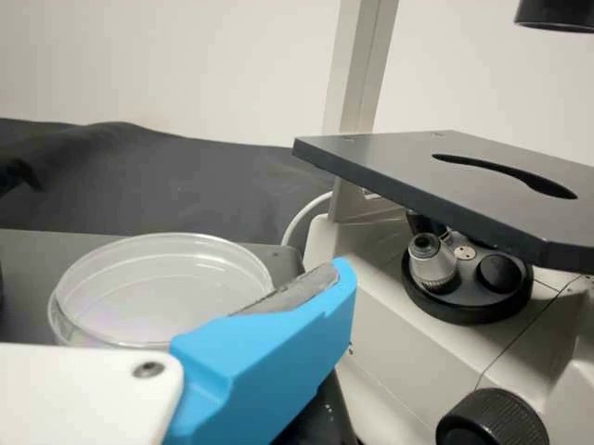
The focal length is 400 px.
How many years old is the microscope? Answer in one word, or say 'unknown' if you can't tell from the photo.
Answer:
Unknown
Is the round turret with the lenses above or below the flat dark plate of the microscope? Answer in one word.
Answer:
Below
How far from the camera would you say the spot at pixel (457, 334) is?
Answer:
Around 23.2 cm.
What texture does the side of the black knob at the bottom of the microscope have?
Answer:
The side of the knob is ridged.
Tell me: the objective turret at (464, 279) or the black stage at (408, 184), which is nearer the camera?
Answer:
The black stage.
